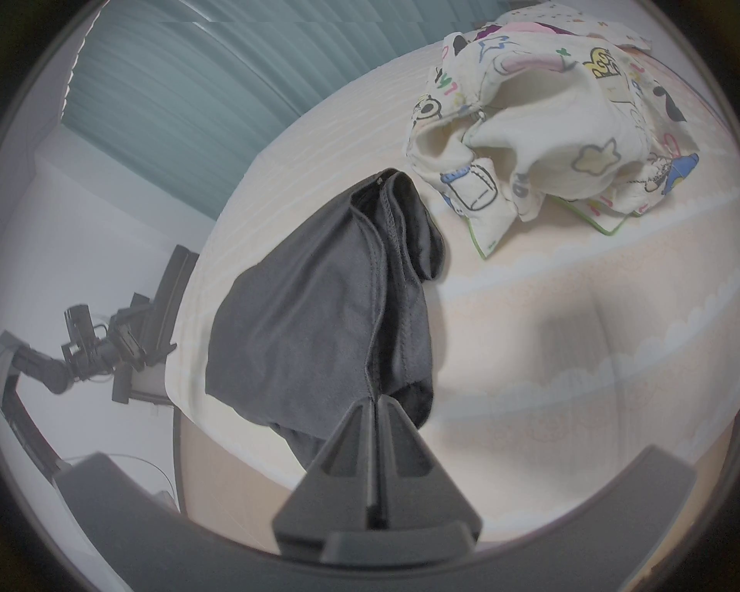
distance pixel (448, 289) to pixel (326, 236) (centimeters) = 11.3
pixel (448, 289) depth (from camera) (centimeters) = 13.1
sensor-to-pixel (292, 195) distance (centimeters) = 34.1
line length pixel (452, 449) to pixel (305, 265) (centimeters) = 17.9
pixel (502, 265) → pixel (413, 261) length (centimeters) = 6.0
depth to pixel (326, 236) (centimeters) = 17.2
